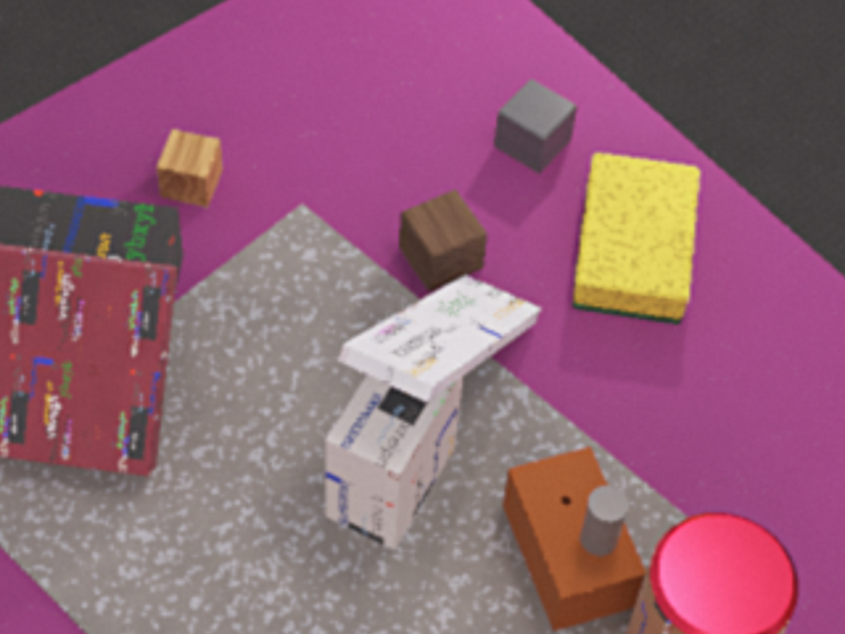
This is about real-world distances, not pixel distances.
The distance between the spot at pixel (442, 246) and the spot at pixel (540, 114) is 12.6 cm.
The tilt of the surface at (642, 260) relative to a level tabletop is 0°.
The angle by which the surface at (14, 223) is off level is 0°.
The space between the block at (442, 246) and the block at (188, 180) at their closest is 12.6 cm.
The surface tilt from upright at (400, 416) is 90°.
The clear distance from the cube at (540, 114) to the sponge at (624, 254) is 2.8 cm.
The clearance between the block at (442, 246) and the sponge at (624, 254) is 5.8 cm.
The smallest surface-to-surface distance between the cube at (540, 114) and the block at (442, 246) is 6.9 cm.
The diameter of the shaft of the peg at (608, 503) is 2.1 cm.
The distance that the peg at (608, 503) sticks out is 4.0 cm.
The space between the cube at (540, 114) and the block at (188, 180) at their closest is 17.9 cm.
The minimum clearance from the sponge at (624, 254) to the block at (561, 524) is 12.2 cm.
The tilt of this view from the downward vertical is 34°.
